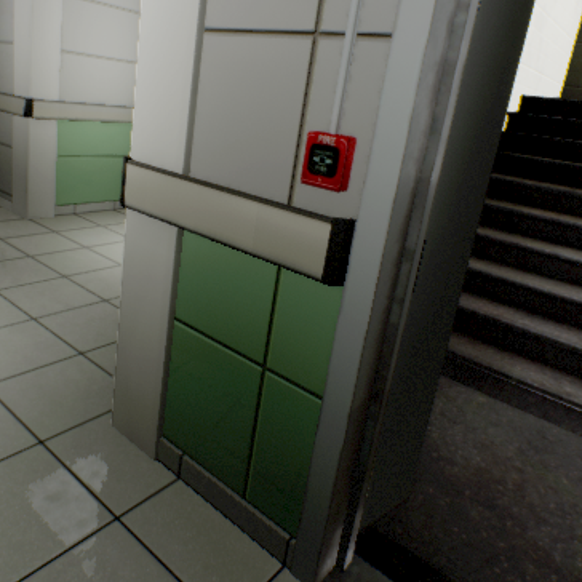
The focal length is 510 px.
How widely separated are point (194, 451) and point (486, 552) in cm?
108

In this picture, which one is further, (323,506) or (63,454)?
(63,454)

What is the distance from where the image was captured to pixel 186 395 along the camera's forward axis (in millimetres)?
1922

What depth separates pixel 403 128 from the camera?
1213 mm

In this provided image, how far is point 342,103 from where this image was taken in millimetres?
1300

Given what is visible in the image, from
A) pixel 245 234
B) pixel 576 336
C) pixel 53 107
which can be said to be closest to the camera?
pixel 245 234

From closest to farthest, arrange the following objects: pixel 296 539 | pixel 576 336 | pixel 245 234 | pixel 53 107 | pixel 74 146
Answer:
pixel 245 234 → pixel 296 539 → pixel 576 336 → pixel 53 107 → pixel 74 146

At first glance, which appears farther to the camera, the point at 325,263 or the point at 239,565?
the point at 239,565

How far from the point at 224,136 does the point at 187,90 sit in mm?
204

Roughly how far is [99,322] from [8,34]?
3242 millimetres

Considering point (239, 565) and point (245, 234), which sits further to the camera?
point (239, 565)

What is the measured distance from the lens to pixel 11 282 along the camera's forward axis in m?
3.33

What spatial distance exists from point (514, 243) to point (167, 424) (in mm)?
2677

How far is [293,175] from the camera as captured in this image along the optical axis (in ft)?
4.75

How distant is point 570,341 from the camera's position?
3.05 metres

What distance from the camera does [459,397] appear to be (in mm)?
2980

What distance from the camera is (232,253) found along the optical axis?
5.39 ft

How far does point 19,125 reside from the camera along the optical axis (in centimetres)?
443

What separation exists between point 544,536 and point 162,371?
1539 millimetres

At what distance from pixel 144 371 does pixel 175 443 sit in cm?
30

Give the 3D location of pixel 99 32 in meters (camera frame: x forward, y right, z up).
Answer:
(4.60, -1.88, 2.55)

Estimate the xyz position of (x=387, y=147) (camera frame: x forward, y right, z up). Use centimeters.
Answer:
(125, 23, 36)

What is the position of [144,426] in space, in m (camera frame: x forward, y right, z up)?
(2.06, -0.59, -0.52)
